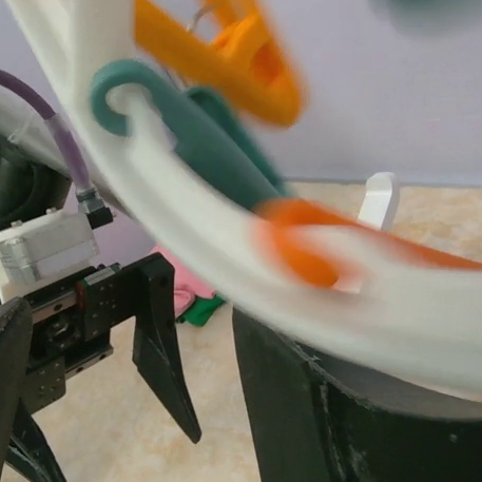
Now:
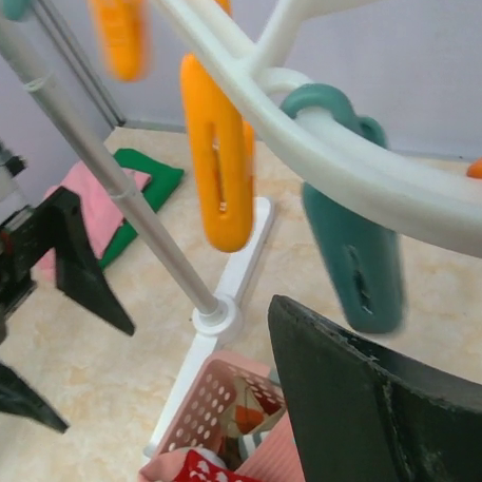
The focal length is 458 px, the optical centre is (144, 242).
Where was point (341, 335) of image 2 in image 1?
on the gripper
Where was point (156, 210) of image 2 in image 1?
hidden
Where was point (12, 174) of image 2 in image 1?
moved
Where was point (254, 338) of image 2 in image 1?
hidden
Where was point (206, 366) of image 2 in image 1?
hidden
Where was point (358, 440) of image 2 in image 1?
on the gripper
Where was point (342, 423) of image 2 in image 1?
on the gripper
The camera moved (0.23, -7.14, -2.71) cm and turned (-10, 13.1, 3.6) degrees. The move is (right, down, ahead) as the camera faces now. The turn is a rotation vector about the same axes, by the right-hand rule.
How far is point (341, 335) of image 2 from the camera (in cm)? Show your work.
In image 1: it moves with the camera, so can't triangulate
Depth ≈ 10.6 cm
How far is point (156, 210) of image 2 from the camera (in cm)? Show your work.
In image 1: hidden, so can't triangulate
Depth ≈ 75.1 cm
